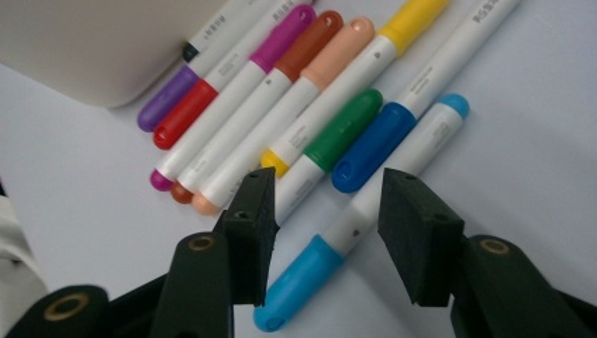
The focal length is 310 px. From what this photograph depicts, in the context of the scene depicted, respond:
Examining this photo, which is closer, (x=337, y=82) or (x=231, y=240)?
(x=231, y=240)

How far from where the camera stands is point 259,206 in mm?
80

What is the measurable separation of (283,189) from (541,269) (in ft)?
0.359

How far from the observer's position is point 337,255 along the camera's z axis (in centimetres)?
13.0

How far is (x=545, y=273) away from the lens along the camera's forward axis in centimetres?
11.8

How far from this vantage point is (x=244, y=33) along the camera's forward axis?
18.1 cm

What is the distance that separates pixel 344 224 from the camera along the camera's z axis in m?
0.132

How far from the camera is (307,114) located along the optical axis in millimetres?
152

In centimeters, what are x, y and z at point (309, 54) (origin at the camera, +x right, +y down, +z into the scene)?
(0.6, -6.2, 16.3)

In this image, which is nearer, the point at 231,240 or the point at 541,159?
the point at 231,240

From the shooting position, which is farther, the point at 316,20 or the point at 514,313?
the point at 316,20

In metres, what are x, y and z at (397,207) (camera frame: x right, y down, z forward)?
(0.029, 0.011, 0.088)

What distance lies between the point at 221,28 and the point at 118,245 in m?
0.142

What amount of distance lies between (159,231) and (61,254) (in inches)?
2.79

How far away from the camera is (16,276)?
0.275 m

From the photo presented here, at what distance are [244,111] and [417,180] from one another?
102mm

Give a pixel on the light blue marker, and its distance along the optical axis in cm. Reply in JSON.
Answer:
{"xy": [365, 211], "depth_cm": 13.2}

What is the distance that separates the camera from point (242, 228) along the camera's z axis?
0.072 meters
